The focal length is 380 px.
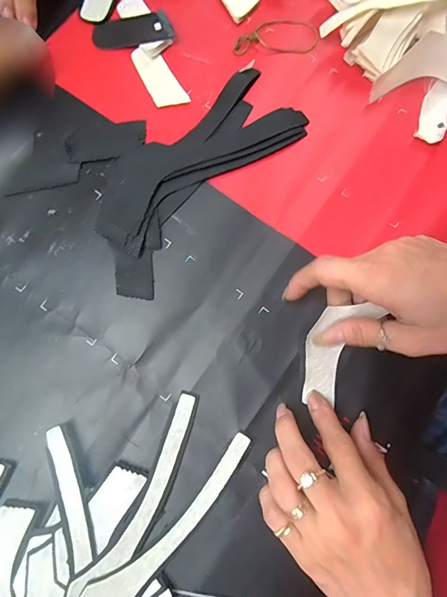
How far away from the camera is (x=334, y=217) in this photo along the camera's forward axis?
31.2 centimetres

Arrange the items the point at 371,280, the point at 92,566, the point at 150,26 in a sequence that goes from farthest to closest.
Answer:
1. the point at 150,26
2. the point at 92,566
3. the point at 371,280

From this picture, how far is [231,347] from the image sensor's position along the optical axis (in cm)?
29.1

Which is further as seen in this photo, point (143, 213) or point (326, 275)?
point (143, 213)

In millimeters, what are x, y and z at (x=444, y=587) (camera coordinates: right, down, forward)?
(187, 245, 323)

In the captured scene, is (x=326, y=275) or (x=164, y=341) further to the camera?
(x=164, y=341)

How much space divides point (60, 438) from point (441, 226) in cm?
33.7

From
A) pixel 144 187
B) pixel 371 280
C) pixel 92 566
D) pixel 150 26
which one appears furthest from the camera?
pixel 150 26

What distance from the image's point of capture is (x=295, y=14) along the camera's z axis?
348 millimetres

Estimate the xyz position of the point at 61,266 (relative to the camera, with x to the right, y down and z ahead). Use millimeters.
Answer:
(-128, -25, 299)

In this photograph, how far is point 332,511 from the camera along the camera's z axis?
0.22 m

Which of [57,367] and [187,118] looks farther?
[187,118]

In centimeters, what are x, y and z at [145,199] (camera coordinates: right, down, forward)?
(-6.3, -7.9, 30.2)

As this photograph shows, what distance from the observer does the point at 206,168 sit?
1.015ft

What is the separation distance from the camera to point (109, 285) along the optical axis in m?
0.29

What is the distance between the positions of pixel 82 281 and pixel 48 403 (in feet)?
0.31

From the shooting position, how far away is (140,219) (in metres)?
0.30

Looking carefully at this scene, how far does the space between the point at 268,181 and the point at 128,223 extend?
120 mm

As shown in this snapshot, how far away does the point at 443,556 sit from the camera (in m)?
0.33

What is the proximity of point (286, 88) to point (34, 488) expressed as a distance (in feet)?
1.23

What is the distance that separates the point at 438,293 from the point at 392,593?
0.17 m

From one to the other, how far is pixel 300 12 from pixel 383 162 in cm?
16.6

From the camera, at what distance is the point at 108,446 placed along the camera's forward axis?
272 millimetres
